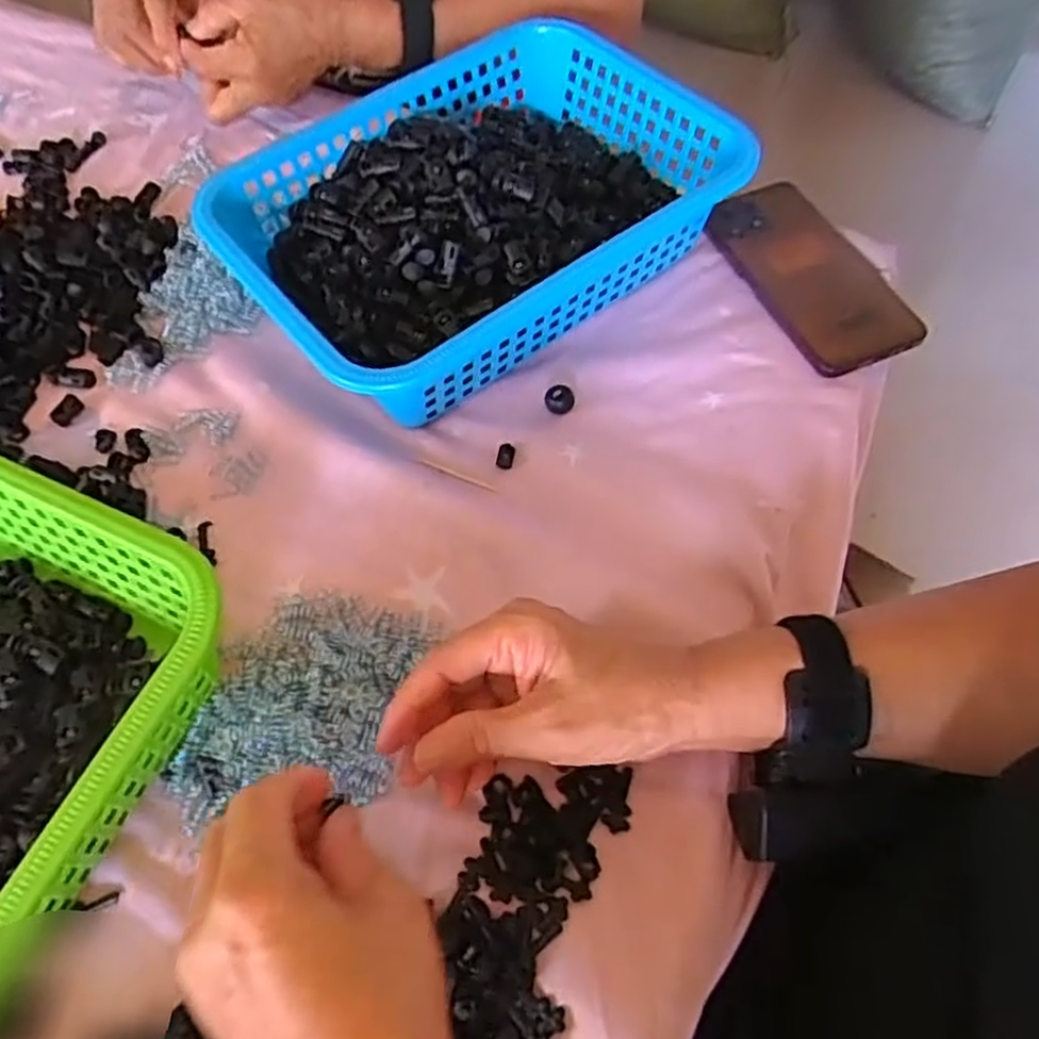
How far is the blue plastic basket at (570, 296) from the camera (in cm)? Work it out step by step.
Opposite edges: (285, 336), (679, 82)
Real size ~ 30.0 cm
Size in pixels = sqrt((679 - 285)**2 + (336 - 82)**2) = 469 px
Focal length ~ 780 px
Distance = focal length * real size / size in pixels = 780 * 30.0 / 469 = 49.9 cm
